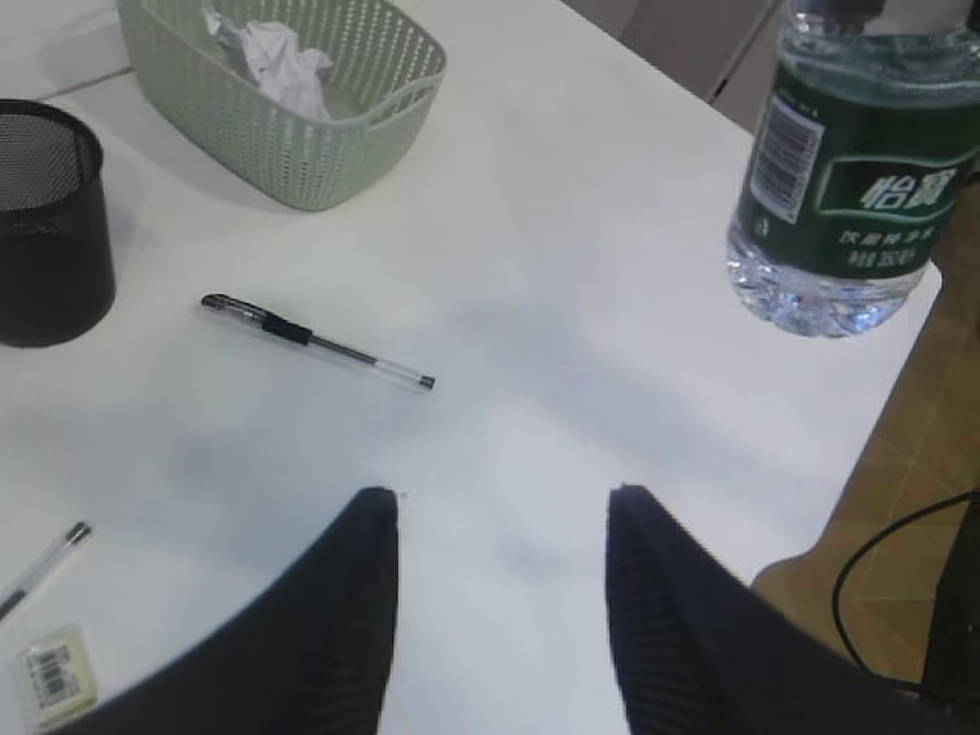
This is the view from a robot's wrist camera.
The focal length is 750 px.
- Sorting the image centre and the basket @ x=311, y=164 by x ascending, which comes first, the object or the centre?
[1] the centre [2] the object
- [2] the object
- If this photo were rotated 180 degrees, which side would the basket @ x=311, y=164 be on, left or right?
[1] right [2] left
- [1] right
